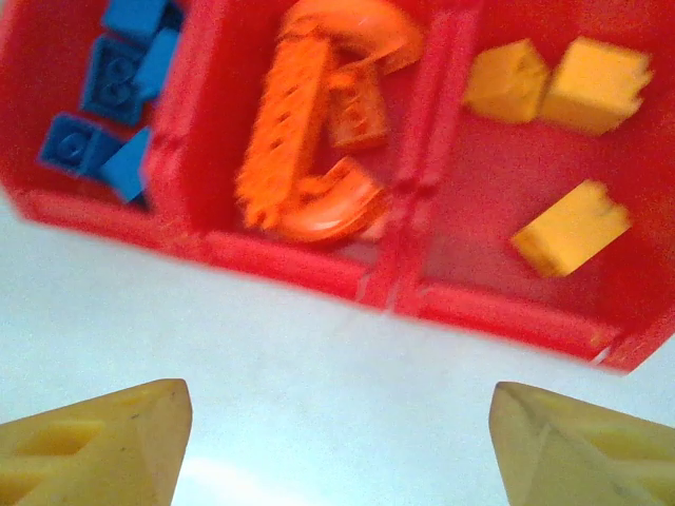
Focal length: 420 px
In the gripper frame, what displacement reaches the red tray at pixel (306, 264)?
0.018 metres left, 0.030 metres down, 0.122 metres forward
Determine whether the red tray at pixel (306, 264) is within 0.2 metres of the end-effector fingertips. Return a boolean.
True
